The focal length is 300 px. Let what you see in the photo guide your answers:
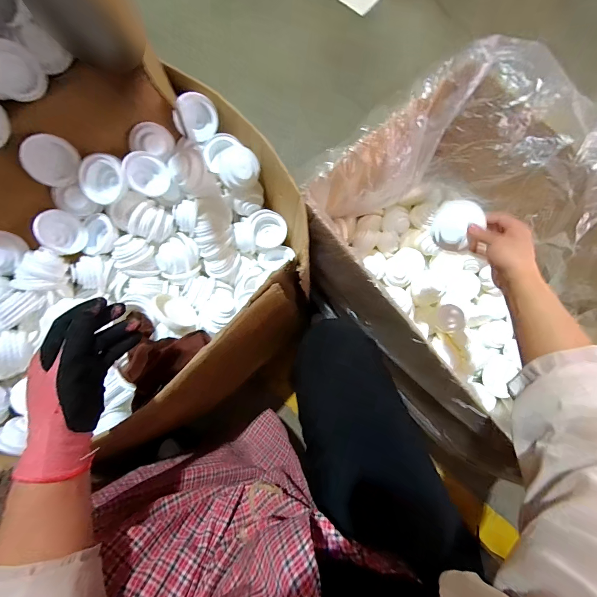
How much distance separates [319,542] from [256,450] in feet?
1.068

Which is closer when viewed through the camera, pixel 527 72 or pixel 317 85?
pixel 527 72

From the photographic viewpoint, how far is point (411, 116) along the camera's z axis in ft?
1.758

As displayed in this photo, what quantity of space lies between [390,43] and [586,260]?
1239 mm

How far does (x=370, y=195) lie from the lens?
598 mm

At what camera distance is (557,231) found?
1.822 feet

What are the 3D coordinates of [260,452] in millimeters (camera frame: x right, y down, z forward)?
(-79, 321, 615)

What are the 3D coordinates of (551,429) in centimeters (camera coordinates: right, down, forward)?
(25.7, 13.3, 30.1)

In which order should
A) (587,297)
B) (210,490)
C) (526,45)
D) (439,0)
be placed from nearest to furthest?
1. (210,490)
2. (526,45)
3. (587,297)
4. (439,0)

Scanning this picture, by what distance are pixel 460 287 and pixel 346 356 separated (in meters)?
0.379

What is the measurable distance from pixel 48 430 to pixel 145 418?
15.0 cm

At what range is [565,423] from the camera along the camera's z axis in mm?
294

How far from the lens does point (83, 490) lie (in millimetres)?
299

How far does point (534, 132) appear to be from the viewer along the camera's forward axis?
1.724 ft

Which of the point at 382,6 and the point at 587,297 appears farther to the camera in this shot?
the point at 382,6

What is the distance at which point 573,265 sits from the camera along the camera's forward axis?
578 mm

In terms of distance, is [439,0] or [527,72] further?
[439,0]

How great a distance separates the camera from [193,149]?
1.779ft

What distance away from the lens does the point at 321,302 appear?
0.661m

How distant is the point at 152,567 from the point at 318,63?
64.53 inches

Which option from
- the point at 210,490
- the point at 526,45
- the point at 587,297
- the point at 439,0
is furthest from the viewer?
the point at 439,0

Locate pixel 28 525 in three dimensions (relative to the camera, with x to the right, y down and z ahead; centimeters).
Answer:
(-24.8, 20.8, 27.2)

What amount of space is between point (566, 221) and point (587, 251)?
0.072 metres
